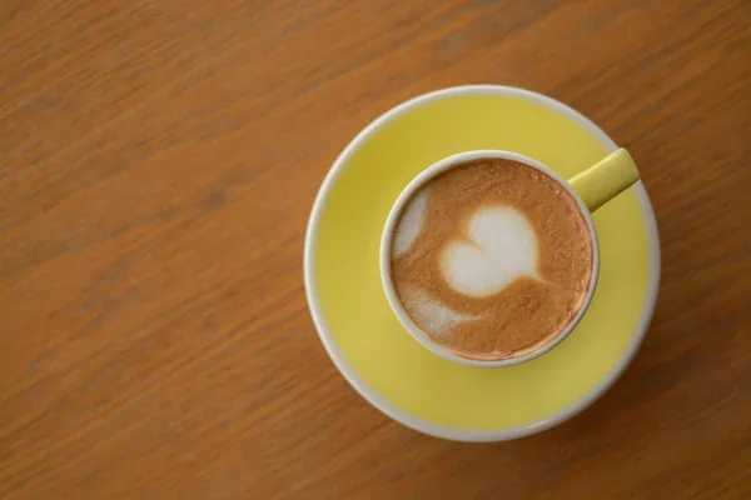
**Find the depth of the cup handle seen at (605, 179).**
0.458 meters or so.

**camera to the point at (64, 380) distance pls**
Roughly 0.536 meters.

**Under 0.3 meters from the camera, the ceramic cup seen at (576, 186)? Write 1 for yes and 0 for no.**
0

**How far away does the yellow saucer seen at (381, 330) sit from the point where this was shot?**
About 0.499 meters.

**How far from the camera would you say the point at (263, 228) is?**
The depth is 0.529 meters.

**distance camera the point at (255, 160)**
Somewhere near 0.529 meters.

**Tell me how far into the scene the point at (129, 278) sits, measured from the camera.**
About 0.532 meters.

